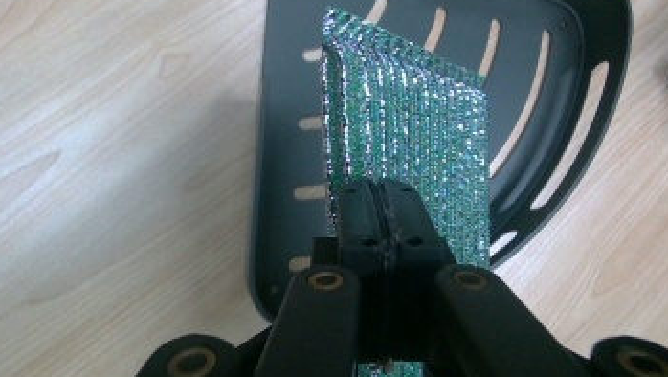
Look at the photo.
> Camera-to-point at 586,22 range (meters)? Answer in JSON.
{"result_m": 0.29}
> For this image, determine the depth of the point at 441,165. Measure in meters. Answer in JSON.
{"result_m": 0.17}
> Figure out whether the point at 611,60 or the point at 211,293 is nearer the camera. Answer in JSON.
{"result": "point at 211,293"}
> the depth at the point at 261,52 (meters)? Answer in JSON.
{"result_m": 0.24}
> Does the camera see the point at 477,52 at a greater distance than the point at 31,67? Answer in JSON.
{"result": true}
